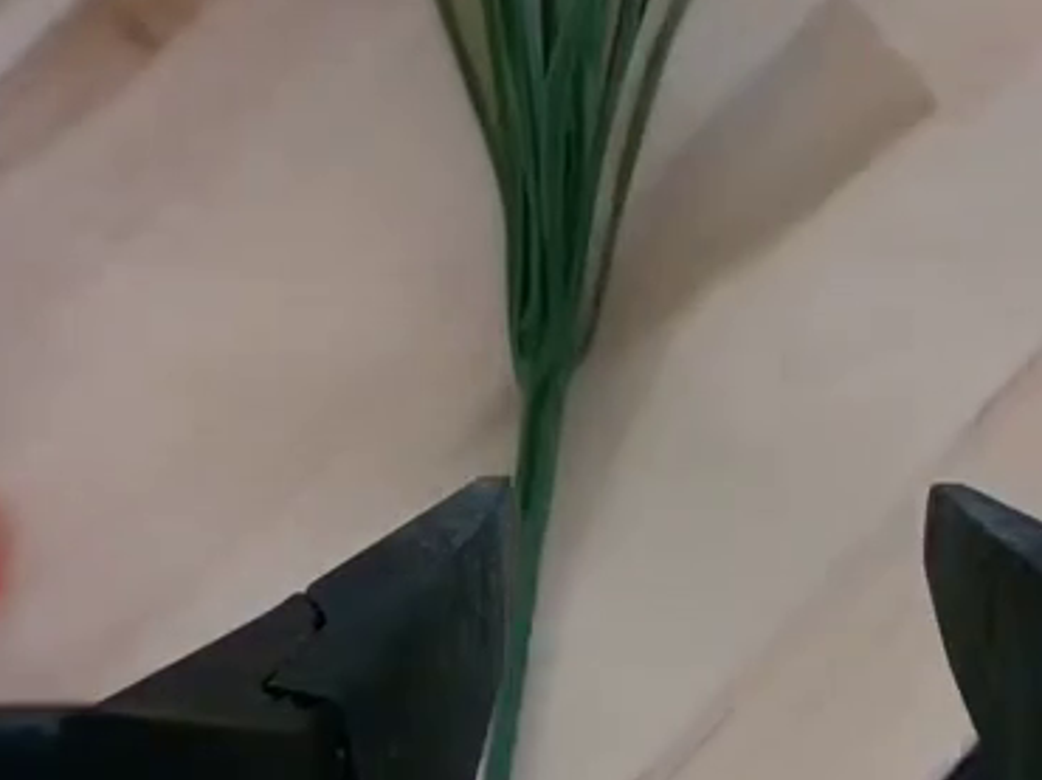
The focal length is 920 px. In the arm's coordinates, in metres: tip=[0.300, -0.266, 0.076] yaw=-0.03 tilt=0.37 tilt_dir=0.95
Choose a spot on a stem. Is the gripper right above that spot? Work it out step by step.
Stem: at (542, 409)
Going straight down, the gripper lands at: (625, 453)
Error right in the picture ≈ -0.016 m
Error up in the picture ≈ 0.010 m
Picture right, in the arm's axes = (cos(yaw), sin(yaw)) = (cos(-0.03), sin(-0.03)) = (1.000, -0.030)
Picture up, in the arm's axes = (-sin(yaw), cos(yaw)) = (0.030, 1.000)
Move = error right × picture right + error up × picture up = -0.016 × (1.000, -0.030) + 0.010 × (0.030, 1.000) = (-0.016, 0.010) m
New position = tip + move = (0.300, -0.266) + (-0.016, 0.010) = (0.284, -0.256) m
Length of the move = √((-0.016)² + 0.010²) = 0.019 m
Lined up (within 0.02 m)? 0.019 < 0.02, so yes
